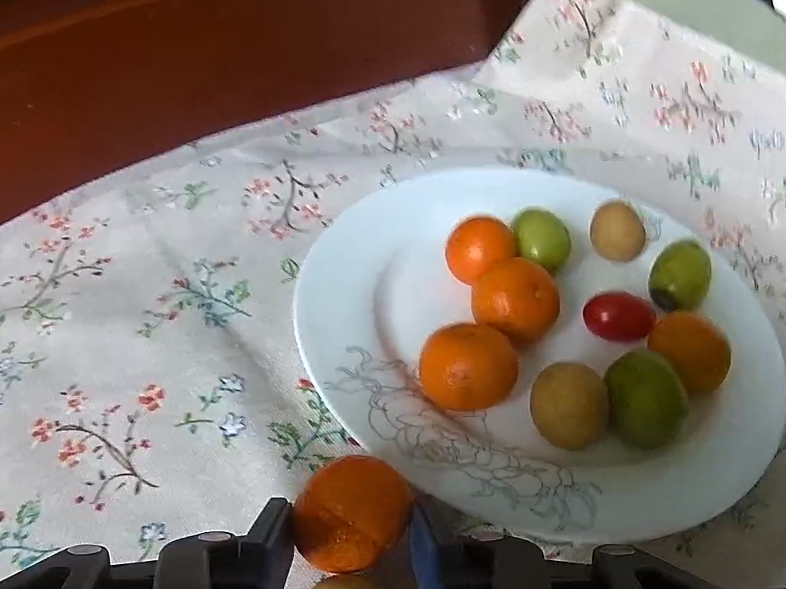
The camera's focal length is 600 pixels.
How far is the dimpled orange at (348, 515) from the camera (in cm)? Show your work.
True size: about 3.2 cm
Edges: (305, 559), (394, 470)
Size in pixels = sqrt((394 - 305)^2 + (559 - 470)^2) = 126 px
Depth = focal length * true size / size in pixels = 600 * 3.2 / 126 = 15.2 cm
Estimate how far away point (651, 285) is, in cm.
23.5
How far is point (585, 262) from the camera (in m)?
0.26
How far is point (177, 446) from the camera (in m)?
0.20
